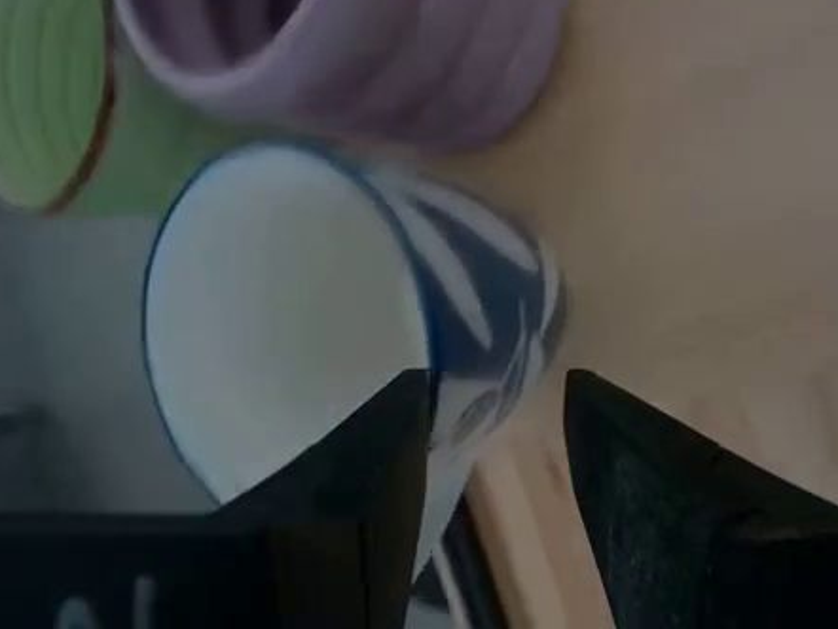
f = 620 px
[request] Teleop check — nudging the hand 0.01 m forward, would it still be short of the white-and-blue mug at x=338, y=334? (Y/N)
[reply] Y
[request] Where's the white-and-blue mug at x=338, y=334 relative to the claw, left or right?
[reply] left
